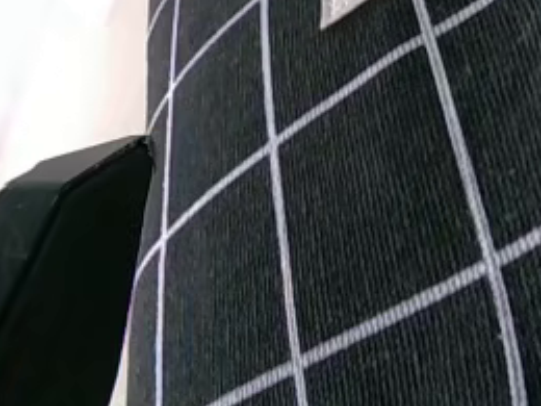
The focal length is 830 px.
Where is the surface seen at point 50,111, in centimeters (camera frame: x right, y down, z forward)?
(-7.2, -3.0, 27.6)

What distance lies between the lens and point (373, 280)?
0.121 meters

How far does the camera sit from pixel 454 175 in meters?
0.116

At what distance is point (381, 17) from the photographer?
142 millimetres

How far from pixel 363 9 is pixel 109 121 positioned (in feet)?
0.364

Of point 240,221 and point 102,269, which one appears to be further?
point 240,221

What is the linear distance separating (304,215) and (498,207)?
3.8 cm

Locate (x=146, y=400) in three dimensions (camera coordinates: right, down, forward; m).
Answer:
(-0.022, 0.035, 0.151)

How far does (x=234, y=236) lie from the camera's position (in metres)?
0.148

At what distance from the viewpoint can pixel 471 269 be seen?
0.355ft

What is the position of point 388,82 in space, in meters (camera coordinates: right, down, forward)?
(0.019, -0.020, 0.134)

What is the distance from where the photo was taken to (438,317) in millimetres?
110

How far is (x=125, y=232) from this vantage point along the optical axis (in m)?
0.095

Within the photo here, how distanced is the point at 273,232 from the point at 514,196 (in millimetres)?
47

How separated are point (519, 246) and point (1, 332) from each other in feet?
0.208

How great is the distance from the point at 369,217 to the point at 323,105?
2.7 centimetres

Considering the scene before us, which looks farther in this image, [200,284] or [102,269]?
[200,284]

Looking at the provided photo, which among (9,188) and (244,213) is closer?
(9,188)

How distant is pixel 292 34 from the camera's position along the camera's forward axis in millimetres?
161

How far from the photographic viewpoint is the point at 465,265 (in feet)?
0.358
